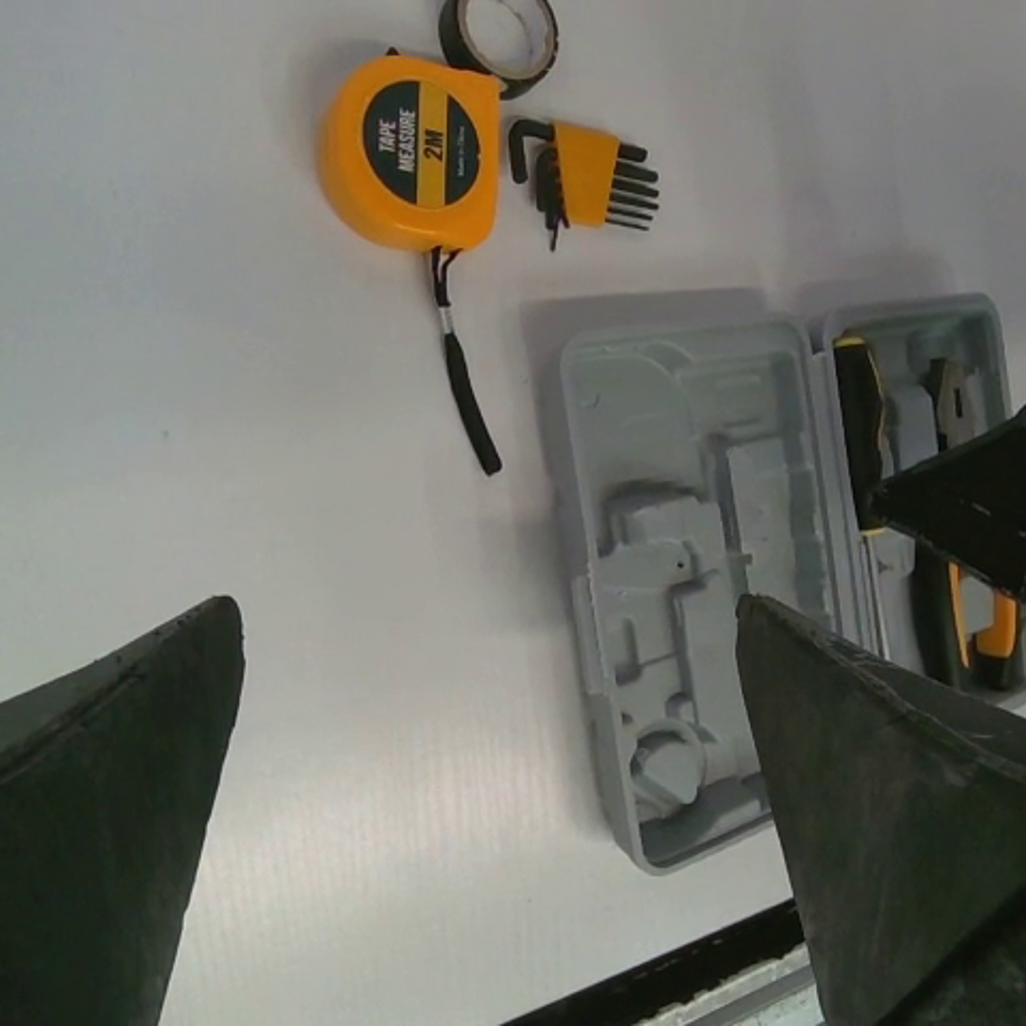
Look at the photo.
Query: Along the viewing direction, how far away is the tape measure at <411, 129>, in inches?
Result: About 10.5 inches
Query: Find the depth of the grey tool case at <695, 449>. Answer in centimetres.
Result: About 33.6 centimetres
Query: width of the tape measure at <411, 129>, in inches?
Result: About 2.3 inches
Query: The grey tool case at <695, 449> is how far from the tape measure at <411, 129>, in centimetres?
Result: About 16.1 centimetres
